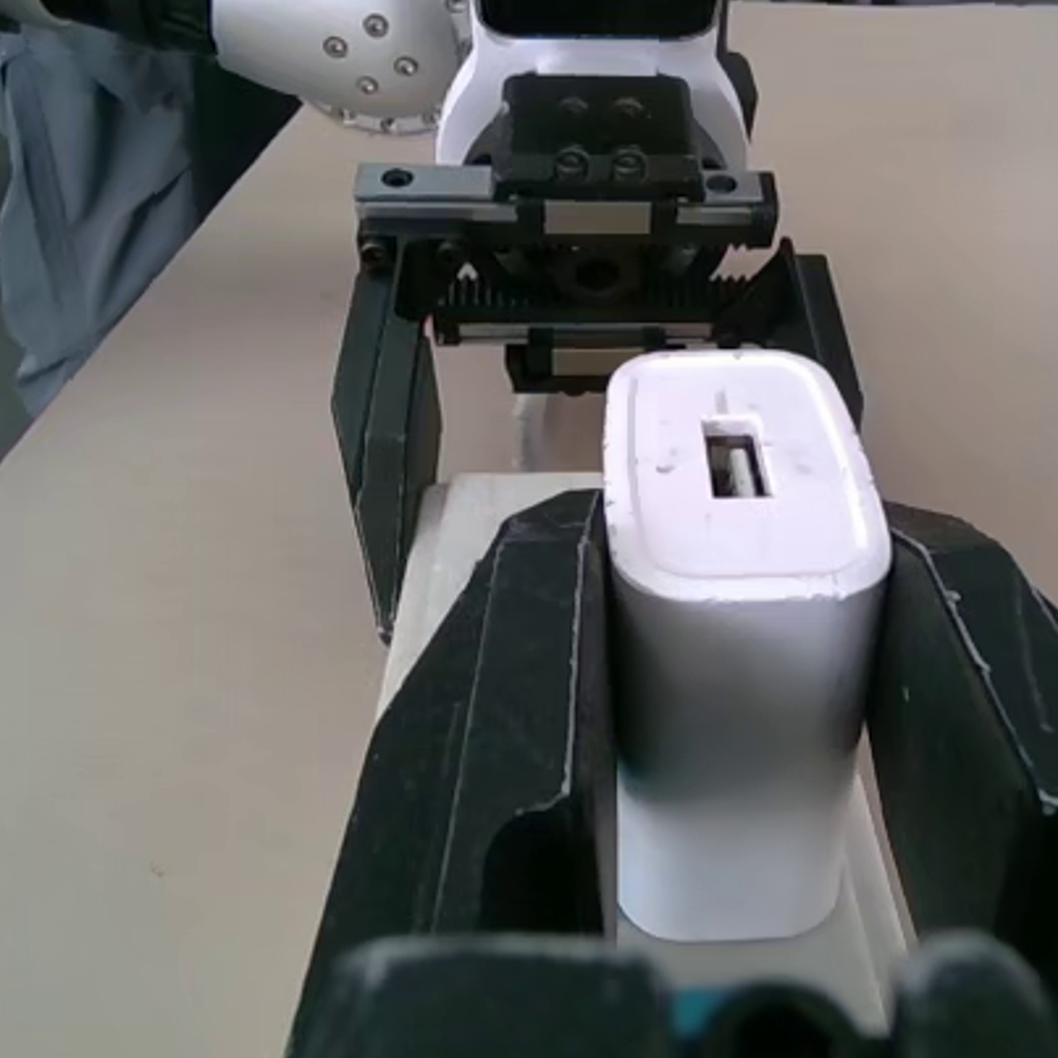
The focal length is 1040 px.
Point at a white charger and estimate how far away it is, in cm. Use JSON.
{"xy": [744, 618], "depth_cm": 7.8}
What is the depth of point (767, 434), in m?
0.093
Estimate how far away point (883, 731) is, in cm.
8.3
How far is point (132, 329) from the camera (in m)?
0.284
